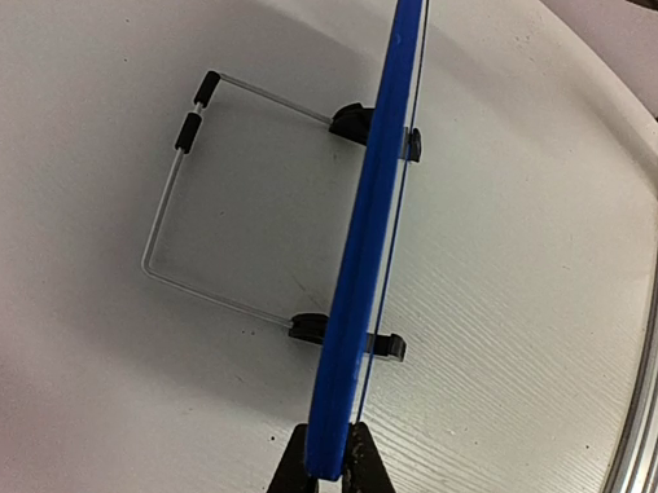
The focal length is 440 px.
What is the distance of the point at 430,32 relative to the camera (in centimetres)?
41.6

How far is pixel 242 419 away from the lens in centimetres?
24.5

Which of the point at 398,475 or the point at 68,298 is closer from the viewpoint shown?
the point at 68,298

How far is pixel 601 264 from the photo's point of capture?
1.292 feet

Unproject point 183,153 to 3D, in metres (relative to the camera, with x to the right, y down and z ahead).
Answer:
(-0.099, -0.062, 0.282)

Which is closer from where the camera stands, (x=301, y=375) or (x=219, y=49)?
(x=301, y=375)

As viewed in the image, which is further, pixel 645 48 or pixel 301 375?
pixel 645 48

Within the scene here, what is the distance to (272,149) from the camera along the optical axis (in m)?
0.31

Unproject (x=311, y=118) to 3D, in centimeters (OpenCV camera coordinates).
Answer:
(-1.4, -9.8, 32.8)

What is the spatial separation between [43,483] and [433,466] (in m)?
0.25

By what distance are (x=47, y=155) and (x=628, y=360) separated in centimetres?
53.7

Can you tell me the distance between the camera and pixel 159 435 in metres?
0.23

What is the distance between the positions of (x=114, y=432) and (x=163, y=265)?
0.346ft

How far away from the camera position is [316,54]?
35.0cm

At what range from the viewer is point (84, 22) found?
28.8cm

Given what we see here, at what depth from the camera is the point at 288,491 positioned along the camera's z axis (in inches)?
2.70

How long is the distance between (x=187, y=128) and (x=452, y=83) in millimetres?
258
